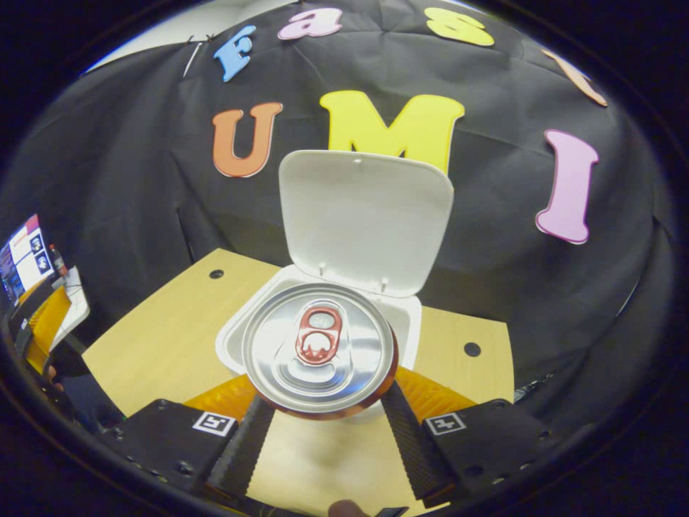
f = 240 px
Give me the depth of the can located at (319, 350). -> Approx. 3.6in.
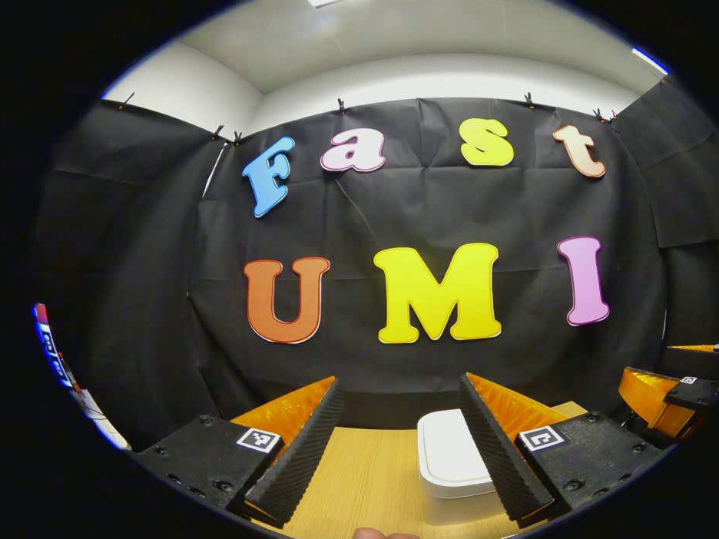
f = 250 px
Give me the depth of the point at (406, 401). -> Approx. 23.5in.
